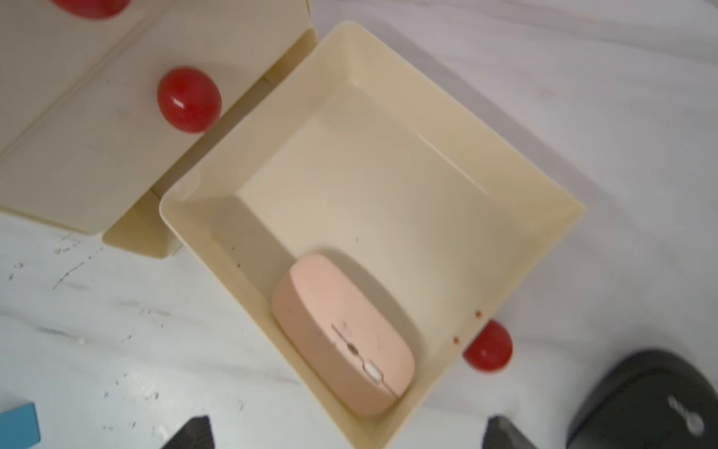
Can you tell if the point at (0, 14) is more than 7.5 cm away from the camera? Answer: yes
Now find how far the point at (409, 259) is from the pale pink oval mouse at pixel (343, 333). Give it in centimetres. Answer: Looks like 7.4 cm.
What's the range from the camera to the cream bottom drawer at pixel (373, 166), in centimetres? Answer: The camera is 29.2 cm from the cream bottom drawer at pixel (373, 166).
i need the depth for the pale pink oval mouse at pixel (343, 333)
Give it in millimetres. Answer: 234 mm, roughly.
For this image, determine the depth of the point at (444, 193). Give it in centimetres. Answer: That's 28.3 cm.
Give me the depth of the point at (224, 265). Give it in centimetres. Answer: The depth is 27.4 cm.
